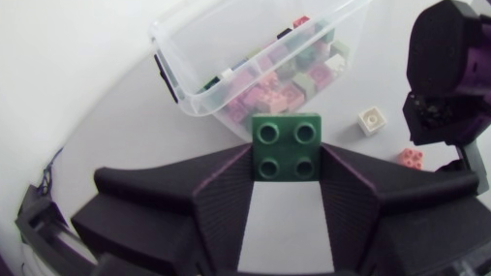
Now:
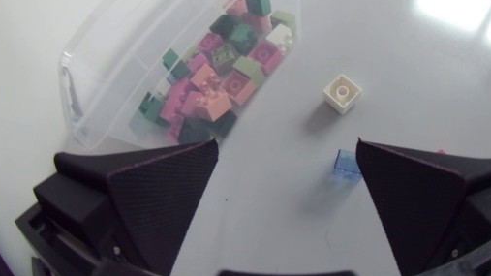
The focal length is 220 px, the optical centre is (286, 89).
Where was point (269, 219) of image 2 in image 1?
[291, 202]
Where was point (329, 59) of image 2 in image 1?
[368, 91]
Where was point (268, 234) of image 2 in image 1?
[287, 214]
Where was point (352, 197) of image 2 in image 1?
hidden
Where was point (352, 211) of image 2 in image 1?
hidden
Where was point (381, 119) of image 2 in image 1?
[395, 148]
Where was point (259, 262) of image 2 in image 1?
[272, 235]
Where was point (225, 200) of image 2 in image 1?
hidden
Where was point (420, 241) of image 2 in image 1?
on the gripper
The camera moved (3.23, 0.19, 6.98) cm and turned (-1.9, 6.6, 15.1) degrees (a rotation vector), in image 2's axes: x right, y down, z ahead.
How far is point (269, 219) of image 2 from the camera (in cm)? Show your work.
Match in image 1: (291, 202)
Lens distortion: too large to triangulate
Estimated depth ~ 20.2 cm
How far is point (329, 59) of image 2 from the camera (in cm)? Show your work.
Match in image 1: (368, 91)
Lens distortion: small
Corrected for the turn = (368, 91) rotated by (1.9, -6.6, -15.1) degrees = (337, 66)
Parallax in x = 337 - 329 = 8 px, too small to triangulate
Estimated depth ~ 29.0 cm
